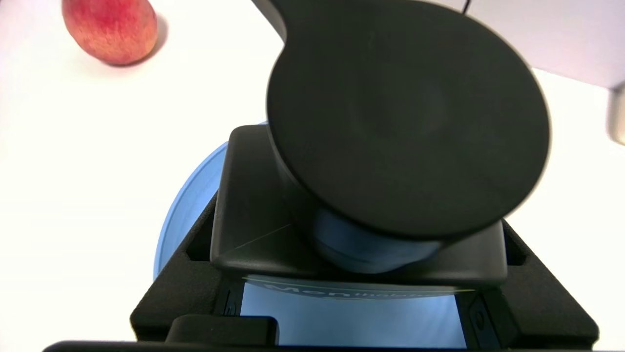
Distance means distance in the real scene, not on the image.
[INFO] the point at (164, 45) ↔ the point at (115, 22) distance: 6.7 centimeters.
[INFO] which farther the point at (89, 278) or the point at (115, 22): The point at (115, 22).
[INFO] the point at (125, 85) depth estimate: 30.9 centimeters.
[INFO] the point at (164, 45) z-depth: 33.6 centimeters.
[INFO] extra camera distance the point at (584, 154) compared to the point at (233, 156): 17.0 centimeters.
[INFO] the point at (125, 85) ↔ the point at (584, 154) distance: 41.3 centimeters.
